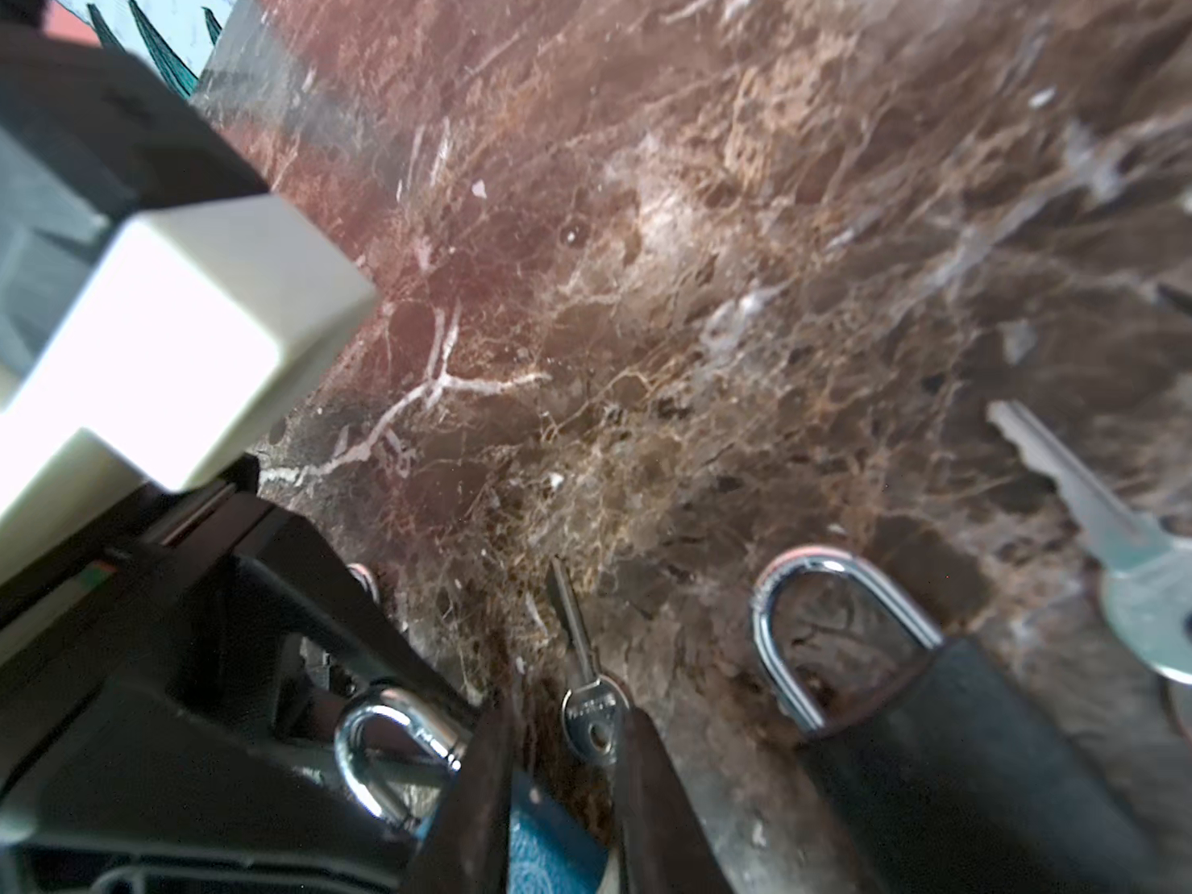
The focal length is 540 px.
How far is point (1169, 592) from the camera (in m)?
0.069
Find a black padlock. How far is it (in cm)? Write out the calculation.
Location: (969, 801)
Endpoints: (845, 826), (1006, 676)
Size in pixels = sqrt((1006 - 845)^2 + (826 - 676)^2) = 220 px
Actual size ≈ 3.1 cm
Distance = focal length * actual size / size in pixels = 540 * 3.1 / 220 = 7.6 cm
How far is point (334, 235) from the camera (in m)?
0.240
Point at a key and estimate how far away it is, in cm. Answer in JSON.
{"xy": [1173, 580], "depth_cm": 6.9}
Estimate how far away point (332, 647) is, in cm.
12.2
